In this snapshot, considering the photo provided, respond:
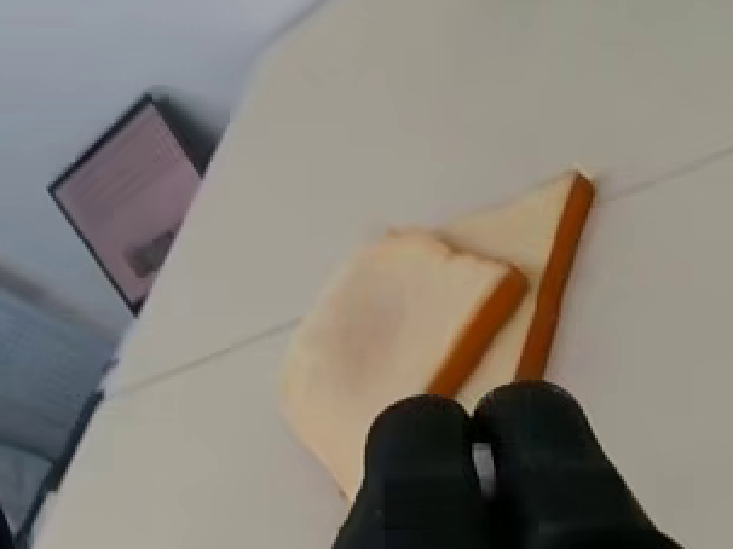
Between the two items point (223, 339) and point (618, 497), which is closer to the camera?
point (618, 497)

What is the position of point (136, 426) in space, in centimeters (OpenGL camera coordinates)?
(-15.8, -10.6, -65.7)

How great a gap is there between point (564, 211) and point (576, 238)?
0.036 ft

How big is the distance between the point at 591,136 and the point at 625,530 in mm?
354

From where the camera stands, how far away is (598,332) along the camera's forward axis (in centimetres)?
33.0

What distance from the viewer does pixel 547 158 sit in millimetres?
422

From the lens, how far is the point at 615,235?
1.156ft

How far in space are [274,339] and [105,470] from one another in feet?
0.64

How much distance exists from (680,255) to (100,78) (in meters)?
0.85

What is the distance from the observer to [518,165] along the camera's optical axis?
439 mm

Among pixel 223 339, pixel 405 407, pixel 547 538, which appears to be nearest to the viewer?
pixel 547 538

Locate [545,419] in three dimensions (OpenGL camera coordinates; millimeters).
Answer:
(17, -14, -88)

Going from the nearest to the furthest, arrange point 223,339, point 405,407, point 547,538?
point 547,538, point 405,407, point 223,339

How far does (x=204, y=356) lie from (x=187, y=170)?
0.49m

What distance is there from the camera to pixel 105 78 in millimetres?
1046

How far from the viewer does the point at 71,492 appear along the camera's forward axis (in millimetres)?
692

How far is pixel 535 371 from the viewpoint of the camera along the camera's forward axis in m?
0.34

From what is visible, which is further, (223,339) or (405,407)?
(223,339)

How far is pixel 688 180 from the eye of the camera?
0.34 meters

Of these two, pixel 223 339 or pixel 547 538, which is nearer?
pixel 547 538

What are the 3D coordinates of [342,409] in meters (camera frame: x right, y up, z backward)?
(-0.010, -0.057, -0.394)

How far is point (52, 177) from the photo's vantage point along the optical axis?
125.7cm

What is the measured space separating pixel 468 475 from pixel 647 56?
0.36m
